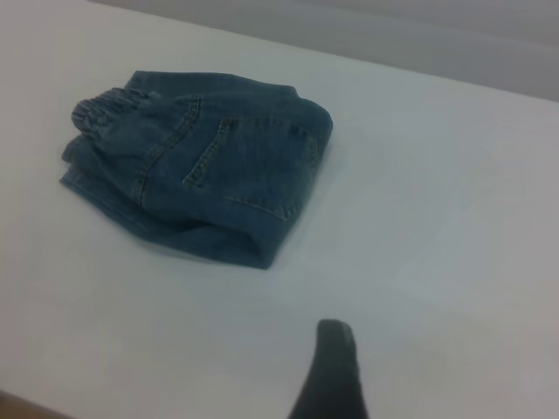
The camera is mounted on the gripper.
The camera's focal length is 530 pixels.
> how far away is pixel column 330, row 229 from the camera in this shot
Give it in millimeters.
549 mm
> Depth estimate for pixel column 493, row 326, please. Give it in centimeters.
47.7 cm
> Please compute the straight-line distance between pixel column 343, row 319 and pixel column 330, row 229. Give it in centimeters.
10.5 cm
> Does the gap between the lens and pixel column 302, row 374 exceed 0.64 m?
no
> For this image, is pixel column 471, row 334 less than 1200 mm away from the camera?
yes
